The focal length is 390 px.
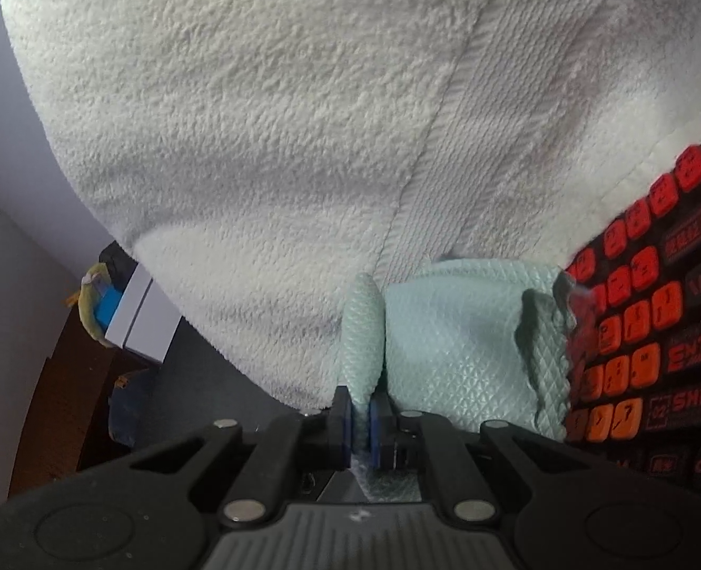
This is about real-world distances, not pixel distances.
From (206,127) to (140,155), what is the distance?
68mm

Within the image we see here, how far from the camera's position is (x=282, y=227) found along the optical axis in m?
0.288

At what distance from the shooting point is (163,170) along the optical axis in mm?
252

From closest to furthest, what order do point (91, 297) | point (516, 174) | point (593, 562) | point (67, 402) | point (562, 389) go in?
point (593, 562) → point (562, 389) → point (516, 174) → point (91, 297) → point (67, 402)

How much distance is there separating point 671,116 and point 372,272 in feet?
0.682

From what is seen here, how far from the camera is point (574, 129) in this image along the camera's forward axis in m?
0.160

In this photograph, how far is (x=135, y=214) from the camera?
1.059 feet

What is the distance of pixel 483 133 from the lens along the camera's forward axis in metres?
0.173

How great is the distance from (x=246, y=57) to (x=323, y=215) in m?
0.122

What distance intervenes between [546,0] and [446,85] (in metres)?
0.065

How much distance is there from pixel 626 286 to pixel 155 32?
10.09 inches

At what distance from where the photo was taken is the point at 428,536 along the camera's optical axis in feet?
0.156

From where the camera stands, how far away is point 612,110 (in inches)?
5.50

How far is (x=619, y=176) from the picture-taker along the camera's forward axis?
0.146 meters

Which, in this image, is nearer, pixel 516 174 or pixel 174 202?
pixel 516 174

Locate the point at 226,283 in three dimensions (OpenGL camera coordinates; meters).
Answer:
(-0.109, 0.002, -0.331)

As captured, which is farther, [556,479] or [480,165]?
[480,165]

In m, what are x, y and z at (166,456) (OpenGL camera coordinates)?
(-0.039, -0.036, -0.070)

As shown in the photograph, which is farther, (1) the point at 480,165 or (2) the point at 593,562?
(1) the point at 480,165

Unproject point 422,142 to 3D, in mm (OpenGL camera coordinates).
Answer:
(36, 72, -186)

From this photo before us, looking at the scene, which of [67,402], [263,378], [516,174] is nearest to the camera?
[516,174]

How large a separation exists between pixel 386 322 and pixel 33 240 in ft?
7.627

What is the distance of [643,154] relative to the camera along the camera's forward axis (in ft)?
0.422
